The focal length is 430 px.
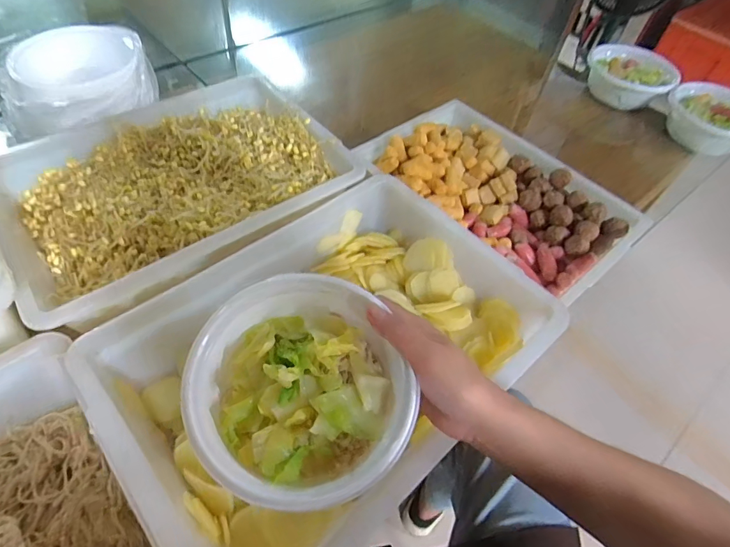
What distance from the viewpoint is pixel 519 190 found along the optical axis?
1.864 ft

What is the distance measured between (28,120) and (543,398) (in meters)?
1.419

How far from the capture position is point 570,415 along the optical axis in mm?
1338

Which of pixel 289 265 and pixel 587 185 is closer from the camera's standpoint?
pixel 289 265

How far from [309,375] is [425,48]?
848mm

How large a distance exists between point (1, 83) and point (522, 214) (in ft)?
2.303

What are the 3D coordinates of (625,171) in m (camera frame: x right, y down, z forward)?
(0.402, -0.159, 0.684)

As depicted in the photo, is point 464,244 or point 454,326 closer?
point 454,326

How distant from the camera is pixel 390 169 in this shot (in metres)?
0.553

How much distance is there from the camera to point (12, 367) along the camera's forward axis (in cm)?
36.0

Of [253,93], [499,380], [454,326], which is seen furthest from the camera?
[253,93]

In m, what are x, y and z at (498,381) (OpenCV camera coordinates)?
(0.122, 0.100, 0.400)

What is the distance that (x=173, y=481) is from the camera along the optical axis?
33.9cm

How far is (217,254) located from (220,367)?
18.0 centimetres

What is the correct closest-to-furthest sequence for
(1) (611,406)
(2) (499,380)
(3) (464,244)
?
(2) (499,380) < (3) (464,244) < (1) (611,406)

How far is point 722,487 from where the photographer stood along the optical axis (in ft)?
3.933

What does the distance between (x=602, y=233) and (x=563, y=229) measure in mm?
49

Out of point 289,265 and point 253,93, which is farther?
point 253,93

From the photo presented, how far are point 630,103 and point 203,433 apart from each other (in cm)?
79.6

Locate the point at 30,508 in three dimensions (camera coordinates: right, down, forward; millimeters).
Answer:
(-277, 194, 343)

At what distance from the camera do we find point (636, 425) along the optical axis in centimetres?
125.8

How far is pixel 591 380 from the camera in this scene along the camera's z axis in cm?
127.4

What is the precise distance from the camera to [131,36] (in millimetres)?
585
